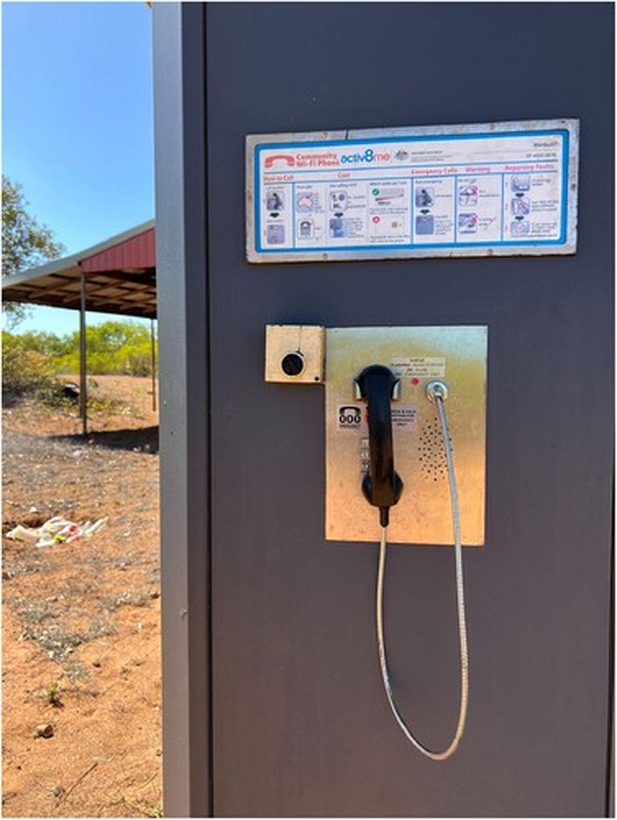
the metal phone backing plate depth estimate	37.9 inches
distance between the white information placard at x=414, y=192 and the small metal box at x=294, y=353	11.7 inches
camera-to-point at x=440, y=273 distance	37.3 inches
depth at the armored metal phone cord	36.5 inches
